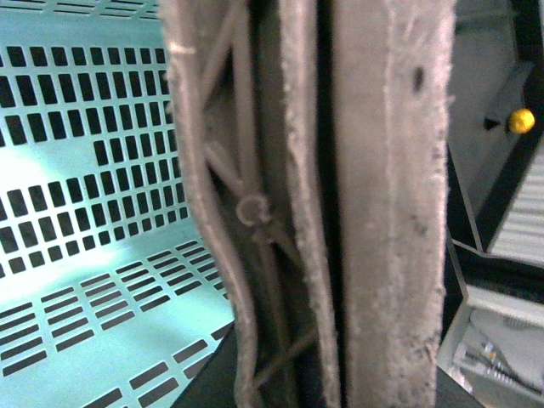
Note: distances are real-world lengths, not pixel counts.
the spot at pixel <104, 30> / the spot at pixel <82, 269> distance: 20.1 centimetres
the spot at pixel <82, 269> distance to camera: 30.3 centimetres
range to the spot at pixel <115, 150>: 29.4 centimetres
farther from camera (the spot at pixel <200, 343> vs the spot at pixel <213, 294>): the spot at pixel <213, 294>
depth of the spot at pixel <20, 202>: 26.3 centimetres
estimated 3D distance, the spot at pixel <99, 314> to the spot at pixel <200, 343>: 9.1 centimetres
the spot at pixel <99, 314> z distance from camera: 26.6 centimetres
